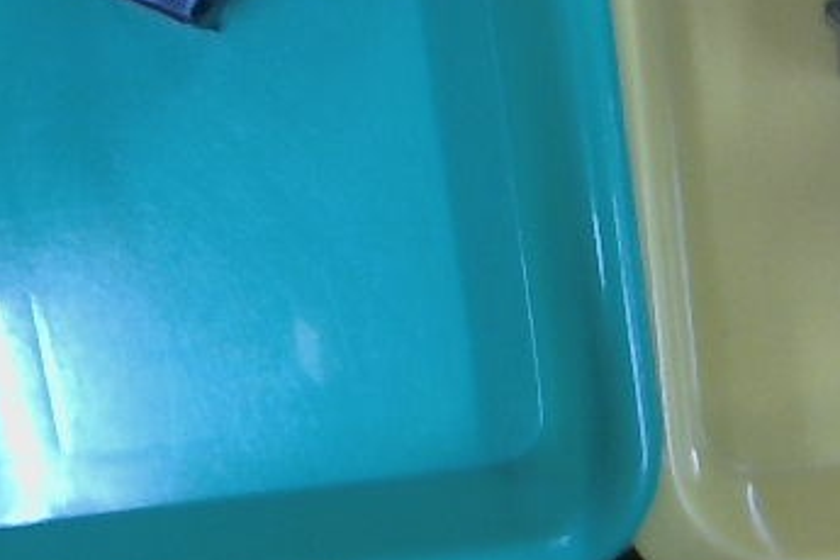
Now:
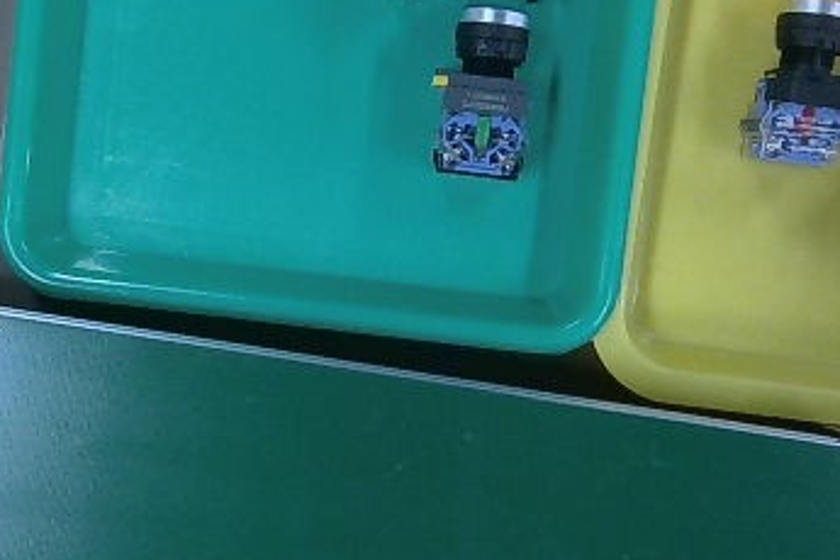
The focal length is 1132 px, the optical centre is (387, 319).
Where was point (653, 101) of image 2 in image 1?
[631, 20]
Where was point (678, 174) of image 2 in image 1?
[721, 144]
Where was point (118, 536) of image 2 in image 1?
out of view
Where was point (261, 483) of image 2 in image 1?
out of view
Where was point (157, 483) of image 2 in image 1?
out of view
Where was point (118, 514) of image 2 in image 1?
out of view
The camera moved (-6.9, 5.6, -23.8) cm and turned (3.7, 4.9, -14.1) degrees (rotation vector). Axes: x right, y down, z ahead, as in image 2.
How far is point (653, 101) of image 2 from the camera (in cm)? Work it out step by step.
Same point in image 1: (631, 20)
Lens distortion: small
Without the rotation = (631, 20) rotated by (-3.7, -4.9, 14.1) degrees = (584, 155)
Disparity in x = 584 - 653 = -69 px
Pixels from centre = 584 - 387 = 197 px
Depth = (focal length * move right - pixels from centre * move ahead) / disparity = (1132 * (-6.9) - 197 * (-23.8)) / (-69) = (-7810.8 - (-4688.6)) / (-69) = -3122.2 / (-69) = 45.2 cm
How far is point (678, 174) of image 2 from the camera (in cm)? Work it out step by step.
Same point in image 1: (721, 144)
Lens distortion: small
Without the rotation = (721, 144) rotated by (-3.7, -4.9, 14.1) degrees = (640, 293)
Disparity in y = 293 - 174 = 119 px
Pixels from centre = 293 - 319 = -26 px
Depth = (focal length * move down - pixels from centre * move ahead) / disparity = (1132 * 5.6 - (-26) * (-23.8)) / 119 = (6339.2 - 618.8) / 119 = 5720.4 / 119 = 48.1 cm
